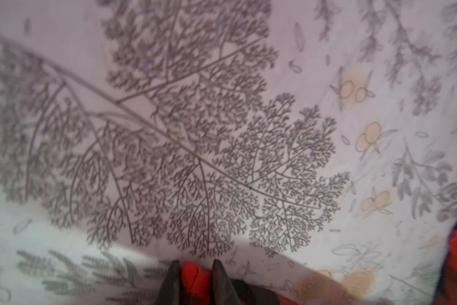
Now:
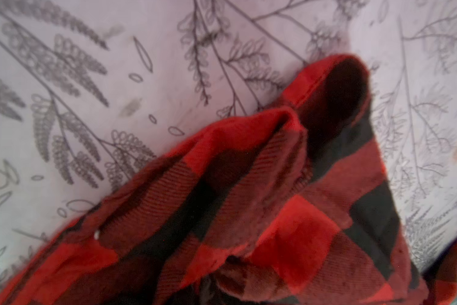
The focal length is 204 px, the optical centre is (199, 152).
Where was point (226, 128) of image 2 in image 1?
out of view
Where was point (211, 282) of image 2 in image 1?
moved
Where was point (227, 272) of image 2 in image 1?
out of view
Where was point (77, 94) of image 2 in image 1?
out of view
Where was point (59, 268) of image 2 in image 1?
out of view
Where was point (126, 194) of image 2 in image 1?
out of view
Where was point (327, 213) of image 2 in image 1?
out of view
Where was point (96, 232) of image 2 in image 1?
out of view
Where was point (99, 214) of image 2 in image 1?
out of view
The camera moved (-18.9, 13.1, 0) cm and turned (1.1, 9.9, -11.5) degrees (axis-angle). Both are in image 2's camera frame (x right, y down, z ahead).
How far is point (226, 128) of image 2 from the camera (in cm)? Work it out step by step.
Same point in image 1: out of view, so can't triangulate
Depth by eye ~ 7.1 cm
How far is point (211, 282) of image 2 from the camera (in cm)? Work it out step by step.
Same point in image 1: it moved, so can't triangulate
Depth by eye ~ 7.7 cm
